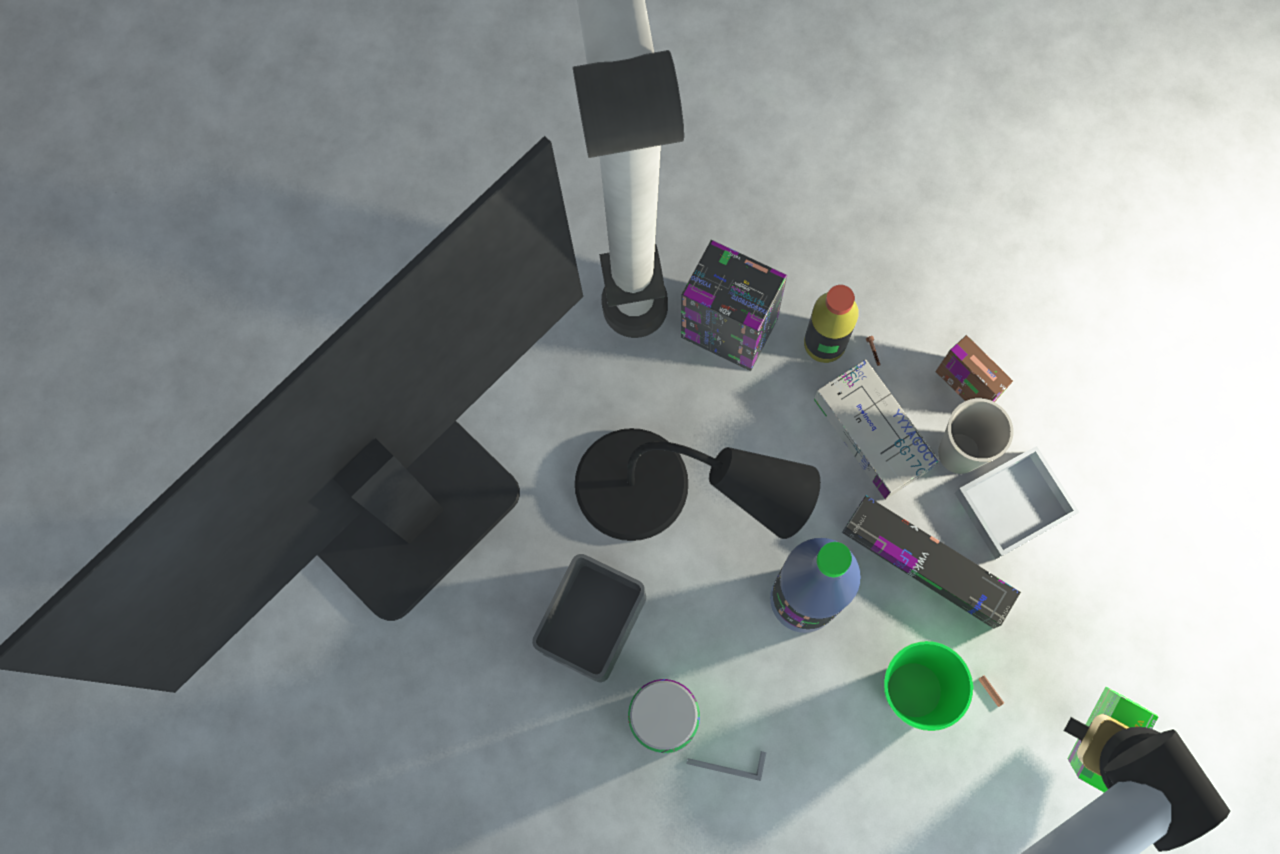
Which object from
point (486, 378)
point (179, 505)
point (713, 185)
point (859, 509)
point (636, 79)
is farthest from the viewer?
point (713, 185)

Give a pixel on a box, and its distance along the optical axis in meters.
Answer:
(731, 304), 1.383 meters

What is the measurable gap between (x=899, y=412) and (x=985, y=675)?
0.306 meters

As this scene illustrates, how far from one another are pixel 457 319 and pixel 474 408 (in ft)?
1.172

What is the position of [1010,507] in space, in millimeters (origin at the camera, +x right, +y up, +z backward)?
(421, -92, -1466)

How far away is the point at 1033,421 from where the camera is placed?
149.4 cm

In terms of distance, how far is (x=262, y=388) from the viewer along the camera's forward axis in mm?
1532

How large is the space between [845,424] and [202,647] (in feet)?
2.373

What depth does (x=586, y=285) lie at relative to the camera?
155.2 centimetres

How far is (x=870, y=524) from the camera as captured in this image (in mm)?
1432

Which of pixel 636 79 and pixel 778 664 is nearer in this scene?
pixel 636 79

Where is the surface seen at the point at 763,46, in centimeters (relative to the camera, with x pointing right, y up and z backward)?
(15.6, 47.9, -162.5)

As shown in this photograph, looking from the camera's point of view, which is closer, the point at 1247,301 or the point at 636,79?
the point at 636,79

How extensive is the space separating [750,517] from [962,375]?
0.288 meters

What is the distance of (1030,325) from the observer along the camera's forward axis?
1.523m

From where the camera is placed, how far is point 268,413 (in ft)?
3.310

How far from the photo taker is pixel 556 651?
144.1 centimetres

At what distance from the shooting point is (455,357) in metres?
1.235
